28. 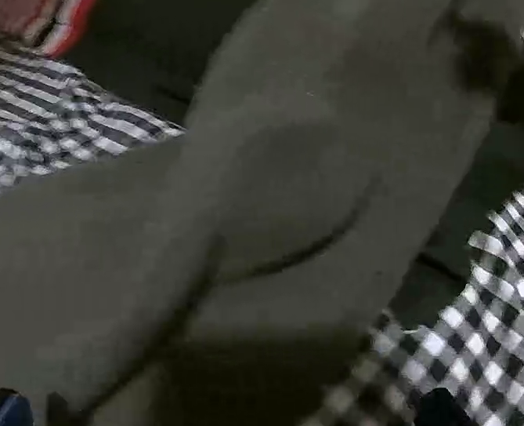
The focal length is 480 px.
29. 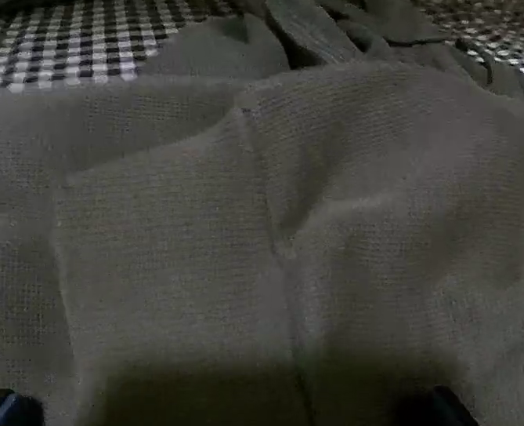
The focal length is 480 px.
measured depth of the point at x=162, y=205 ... 0.121 m.
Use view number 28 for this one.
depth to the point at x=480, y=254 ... 0.205 m.
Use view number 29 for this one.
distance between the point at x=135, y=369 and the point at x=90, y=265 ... 0.029 m.
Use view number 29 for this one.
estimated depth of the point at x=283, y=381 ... 0.104 m.
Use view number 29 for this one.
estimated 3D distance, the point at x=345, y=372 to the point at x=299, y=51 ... 0.140 m.
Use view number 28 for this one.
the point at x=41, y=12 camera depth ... 0.425 m.
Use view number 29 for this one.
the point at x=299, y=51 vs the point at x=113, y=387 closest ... The point at x=113, y=387.
